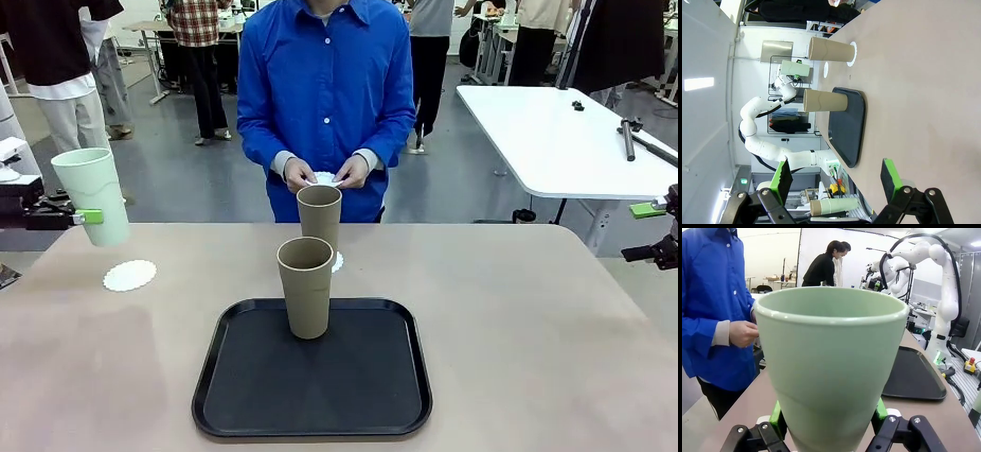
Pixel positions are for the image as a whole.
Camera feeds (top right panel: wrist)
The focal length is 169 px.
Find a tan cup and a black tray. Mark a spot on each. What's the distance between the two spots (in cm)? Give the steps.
Tan cup: at (824, 100), depth ~ 59.7 cm
Black tray: at (847, 126), depth ~ 62.3 cm
Gap in the image plane ~ 12.4 cm
Depth gap = 62.3 - 59.7 = 2.6 cm
Total distance = sqrt(gap in the image plane**2 + depth gap**2) = sqrt(12.4**2 + 2.6**2) = 12.7 cm
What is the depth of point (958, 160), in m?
0.20
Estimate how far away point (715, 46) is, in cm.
239.1
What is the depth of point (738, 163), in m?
4.21
